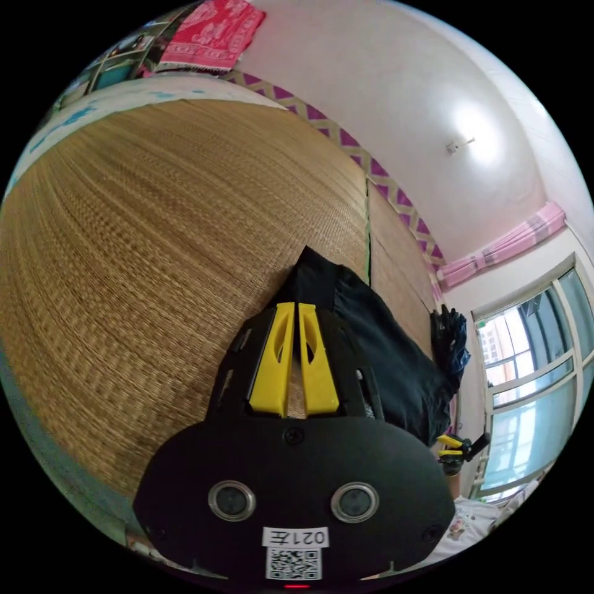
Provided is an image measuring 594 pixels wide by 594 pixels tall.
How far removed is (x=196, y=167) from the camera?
21.1cm

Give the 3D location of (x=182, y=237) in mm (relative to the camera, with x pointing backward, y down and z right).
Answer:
(-176, -80, -144)

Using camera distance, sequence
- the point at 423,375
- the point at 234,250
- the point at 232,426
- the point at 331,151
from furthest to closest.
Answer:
the point at 331,151, the point at 423,375, the point at 234,250, the point at 232,426

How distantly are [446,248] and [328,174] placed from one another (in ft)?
6.34

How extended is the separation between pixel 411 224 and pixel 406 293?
4.789 ft

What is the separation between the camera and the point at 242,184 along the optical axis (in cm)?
26.7

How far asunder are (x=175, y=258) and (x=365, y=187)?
3.841ft

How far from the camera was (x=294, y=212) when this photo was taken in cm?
32.8

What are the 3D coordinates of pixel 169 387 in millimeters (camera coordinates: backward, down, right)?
(-122, 78, -120)

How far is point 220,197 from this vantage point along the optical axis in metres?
0.23

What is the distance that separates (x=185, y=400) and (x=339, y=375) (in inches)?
5.83

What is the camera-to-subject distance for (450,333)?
0.59 m

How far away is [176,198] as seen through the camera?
0.587 feet

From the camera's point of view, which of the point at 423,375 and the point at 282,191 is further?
the point at 423,375

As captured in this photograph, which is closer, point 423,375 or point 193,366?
point 193,366

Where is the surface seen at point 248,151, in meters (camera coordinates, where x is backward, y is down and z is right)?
(-0.315, -0.364, -0.124)

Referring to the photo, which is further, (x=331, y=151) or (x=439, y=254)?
(x=439, y=254)

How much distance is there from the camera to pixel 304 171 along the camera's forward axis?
446 mm

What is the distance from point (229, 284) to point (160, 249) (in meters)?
0.10

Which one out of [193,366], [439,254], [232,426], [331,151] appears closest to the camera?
[232,426]

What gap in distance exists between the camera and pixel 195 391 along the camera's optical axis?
136 mm

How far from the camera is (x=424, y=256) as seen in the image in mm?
1646

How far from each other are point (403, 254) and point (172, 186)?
3.289 ft
